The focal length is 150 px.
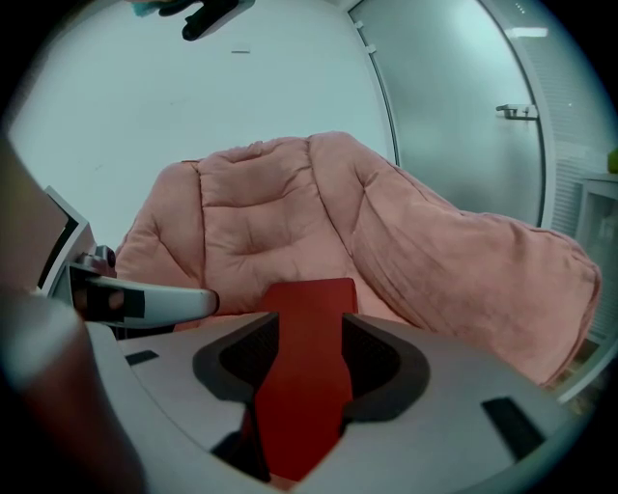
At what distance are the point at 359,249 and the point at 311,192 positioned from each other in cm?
21.9

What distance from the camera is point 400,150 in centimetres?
78.1

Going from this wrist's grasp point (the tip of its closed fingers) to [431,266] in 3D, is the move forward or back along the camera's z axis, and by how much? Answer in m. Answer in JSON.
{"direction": "forward", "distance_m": 0.026}

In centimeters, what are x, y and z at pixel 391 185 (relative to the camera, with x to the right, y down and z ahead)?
(15.2, -10.9, 24.2)

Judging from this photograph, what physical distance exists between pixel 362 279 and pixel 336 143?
0.382m

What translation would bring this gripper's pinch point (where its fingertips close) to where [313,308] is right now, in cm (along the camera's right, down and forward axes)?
(1.2, 4.7, 10.7)

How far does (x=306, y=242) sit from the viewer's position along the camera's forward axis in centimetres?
35.1

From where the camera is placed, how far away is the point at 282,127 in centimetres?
50.3

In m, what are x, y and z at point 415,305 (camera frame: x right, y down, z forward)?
(0.130, 0.076, 0.149)

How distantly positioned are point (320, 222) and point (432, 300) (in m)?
0.288

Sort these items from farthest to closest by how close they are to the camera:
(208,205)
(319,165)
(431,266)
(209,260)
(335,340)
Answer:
(319,165), (208,205), (209,260), (335,340), (431,266)

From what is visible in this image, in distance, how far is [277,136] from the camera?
502 mm

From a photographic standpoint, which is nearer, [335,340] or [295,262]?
[335,340]

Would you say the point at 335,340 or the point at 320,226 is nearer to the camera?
the point at 335,340

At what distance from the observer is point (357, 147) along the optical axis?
33.2cm

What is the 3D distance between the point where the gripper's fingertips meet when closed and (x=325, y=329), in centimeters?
9.8

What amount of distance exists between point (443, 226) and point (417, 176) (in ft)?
3.007

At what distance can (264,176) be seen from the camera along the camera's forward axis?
37.4 centimetres

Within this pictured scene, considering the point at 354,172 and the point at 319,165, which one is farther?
the point at 319,165

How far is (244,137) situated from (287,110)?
0.229m

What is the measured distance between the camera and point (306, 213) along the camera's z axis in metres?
0.372

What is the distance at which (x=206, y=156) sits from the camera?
1.330 feet

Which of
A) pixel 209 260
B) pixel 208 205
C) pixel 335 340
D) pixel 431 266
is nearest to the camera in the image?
pixel 431 266

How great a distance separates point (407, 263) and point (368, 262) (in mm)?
85

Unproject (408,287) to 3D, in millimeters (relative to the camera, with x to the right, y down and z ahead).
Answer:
(124, 55, 159)

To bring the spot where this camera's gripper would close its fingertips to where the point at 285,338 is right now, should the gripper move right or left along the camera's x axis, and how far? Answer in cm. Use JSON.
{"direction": "left", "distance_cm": 2.8}

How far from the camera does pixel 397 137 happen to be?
2.483ft
